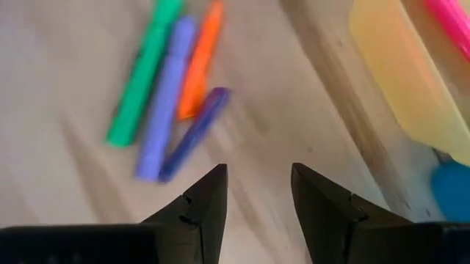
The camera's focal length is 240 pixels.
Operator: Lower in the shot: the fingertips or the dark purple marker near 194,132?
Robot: The fingertips are lower in the shot.
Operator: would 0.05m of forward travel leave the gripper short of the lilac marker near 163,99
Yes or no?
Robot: yes
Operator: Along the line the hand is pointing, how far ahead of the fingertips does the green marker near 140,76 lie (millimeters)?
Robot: 74mm from the fingertips.
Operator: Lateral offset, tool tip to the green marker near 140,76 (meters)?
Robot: About 0.077m to the left, I think.
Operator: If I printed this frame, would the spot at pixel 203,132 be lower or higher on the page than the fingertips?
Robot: The spot at pixel 203,132 is higher in the frame.
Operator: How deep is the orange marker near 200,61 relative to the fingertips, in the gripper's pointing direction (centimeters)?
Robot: The orange marker near 200,61: 7.9cm.
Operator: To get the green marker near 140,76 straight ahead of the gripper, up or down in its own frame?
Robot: It's up.
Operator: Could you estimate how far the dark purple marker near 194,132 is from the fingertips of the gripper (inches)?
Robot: roughly 3.1in
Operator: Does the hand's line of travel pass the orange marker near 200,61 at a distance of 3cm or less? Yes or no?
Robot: no
